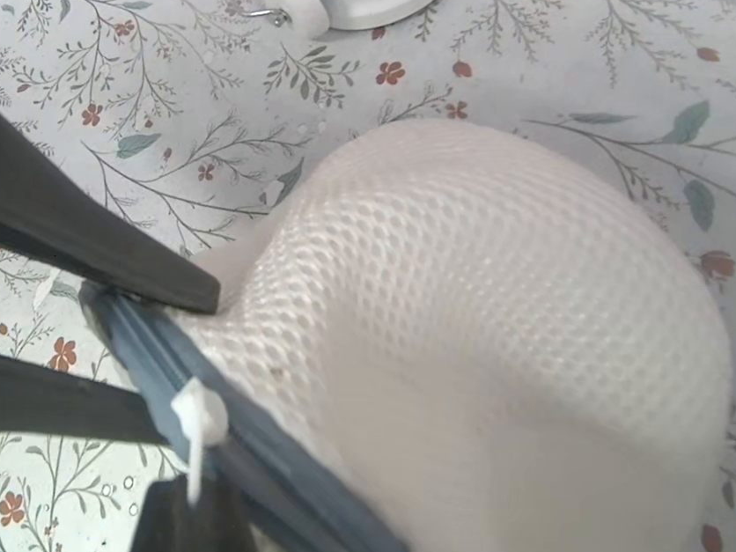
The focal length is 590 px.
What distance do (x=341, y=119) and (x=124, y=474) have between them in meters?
0.221

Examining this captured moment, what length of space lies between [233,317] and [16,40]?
44.3 cm

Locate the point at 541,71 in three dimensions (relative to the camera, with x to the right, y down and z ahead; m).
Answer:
(0.089, -0.106, 0.352)

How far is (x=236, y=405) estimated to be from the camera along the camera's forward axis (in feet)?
0.352

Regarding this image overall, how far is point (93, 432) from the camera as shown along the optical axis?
0.385 feet

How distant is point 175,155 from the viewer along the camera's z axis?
36.2 centimetres

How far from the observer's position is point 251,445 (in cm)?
10.5

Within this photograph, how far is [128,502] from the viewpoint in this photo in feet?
0.962

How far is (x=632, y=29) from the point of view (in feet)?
1.161

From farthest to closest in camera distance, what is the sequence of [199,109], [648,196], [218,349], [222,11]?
[222,11] → [199,109] → [648,196] → [218,349]

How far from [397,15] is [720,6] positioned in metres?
0.158

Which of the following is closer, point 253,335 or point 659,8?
point 253,335

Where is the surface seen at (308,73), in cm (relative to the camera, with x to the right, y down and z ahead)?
(-3.8, -12.1, 37.1)

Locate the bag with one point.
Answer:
[496, 321]

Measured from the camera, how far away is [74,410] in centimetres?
11.0

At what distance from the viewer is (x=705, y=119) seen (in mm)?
332

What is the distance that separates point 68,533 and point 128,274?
0.239m

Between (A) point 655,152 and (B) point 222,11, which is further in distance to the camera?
(B) point 222,11
